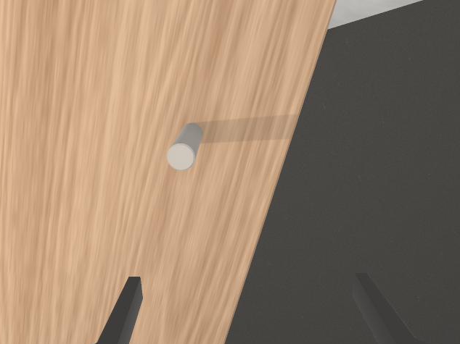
if the hand moves 6.6 cm straight ahead, does it still fall short of the cylinder
Answer:
yes
Would the gripper still be short of the spot at (x=264, y=35) after advancing 30 cm in the direction it points?
Answer:
no
With depth held fixed, what translation aligns the gripper with the cylinder?
Answer:
left: 3.5 cm and up: 3.9 cm
Given the gripper's current pointing direction, how far ahead of the fingertips is the spot at (x=13, y=106)?
Answer:
about 18.4 cm
Gripper-frame vertical error to the spot at (x=264, y=35)?
Answer:
up: 10.9 cm
